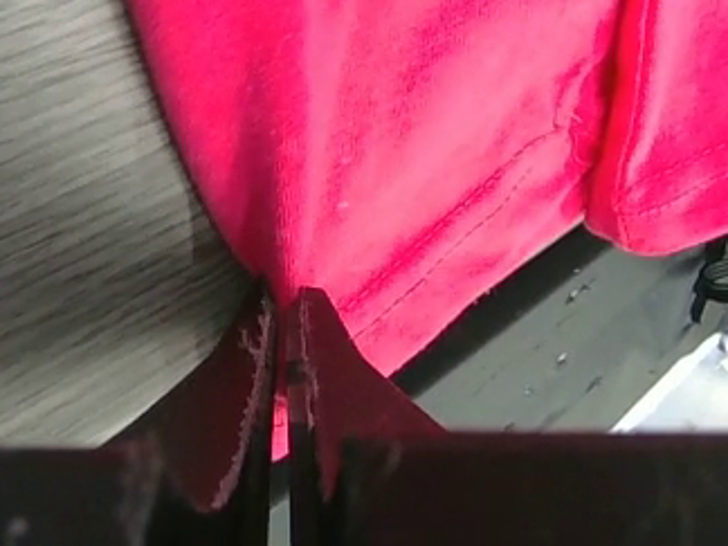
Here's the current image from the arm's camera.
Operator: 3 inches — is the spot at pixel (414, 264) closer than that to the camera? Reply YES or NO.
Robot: NO
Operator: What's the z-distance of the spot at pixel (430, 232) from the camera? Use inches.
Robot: 7.0
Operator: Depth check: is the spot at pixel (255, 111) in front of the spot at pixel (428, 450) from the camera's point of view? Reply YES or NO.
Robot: NO
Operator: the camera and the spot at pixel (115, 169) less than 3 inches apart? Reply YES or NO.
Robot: NO
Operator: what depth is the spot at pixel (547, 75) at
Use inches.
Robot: 7.1
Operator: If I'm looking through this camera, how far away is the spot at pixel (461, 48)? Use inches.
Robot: 6.1
